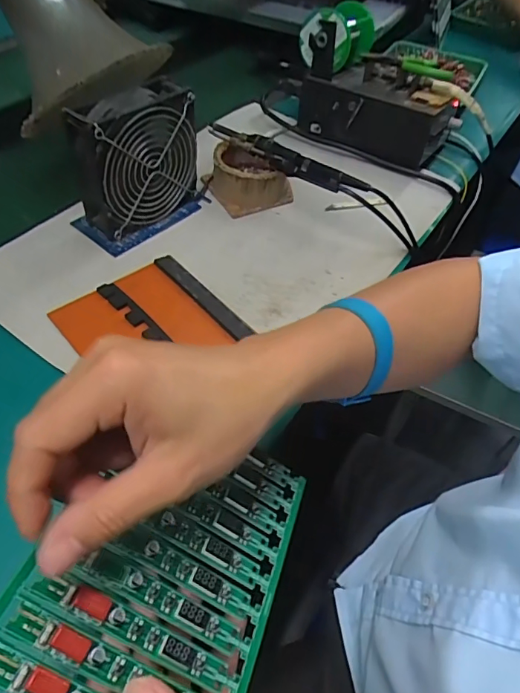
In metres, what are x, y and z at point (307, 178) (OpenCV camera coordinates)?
(0.050, -0.177, 0.507)

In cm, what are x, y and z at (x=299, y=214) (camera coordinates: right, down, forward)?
(4.4, -15.1, 54.8)

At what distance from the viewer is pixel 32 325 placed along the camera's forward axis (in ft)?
1.358

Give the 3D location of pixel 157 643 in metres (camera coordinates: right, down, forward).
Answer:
(-0.048, 0.139, 0.225)

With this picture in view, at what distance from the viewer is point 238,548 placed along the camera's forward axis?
0.889 ft

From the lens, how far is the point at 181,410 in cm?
20.9

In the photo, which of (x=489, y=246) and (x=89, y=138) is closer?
(x=89, y=138)

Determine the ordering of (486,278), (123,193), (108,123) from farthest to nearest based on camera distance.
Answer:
(123,193) > (108,123) > (486,278)

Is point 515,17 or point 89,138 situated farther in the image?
point 515,17

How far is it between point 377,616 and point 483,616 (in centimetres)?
10.2

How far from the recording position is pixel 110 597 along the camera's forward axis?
225mm

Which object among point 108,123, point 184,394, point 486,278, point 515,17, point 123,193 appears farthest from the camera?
point 515,17

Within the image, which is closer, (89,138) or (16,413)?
(16,413)

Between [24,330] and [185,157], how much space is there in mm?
233

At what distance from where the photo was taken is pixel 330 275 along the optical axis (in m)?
0.483

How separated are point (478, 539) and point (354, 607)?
0.637 feet

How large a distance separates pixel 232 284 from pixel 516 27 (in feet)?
2.959

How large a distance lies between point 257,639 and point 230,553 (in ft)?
0.143

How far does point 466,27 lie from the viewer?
95.7 cm

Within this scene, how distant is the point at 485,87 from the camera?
2.602ft

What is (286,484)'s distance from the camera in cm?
31.3

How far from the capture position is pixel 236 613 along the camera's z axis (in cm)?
25.1

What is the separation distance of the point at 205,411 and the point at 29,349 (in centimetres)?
25.2
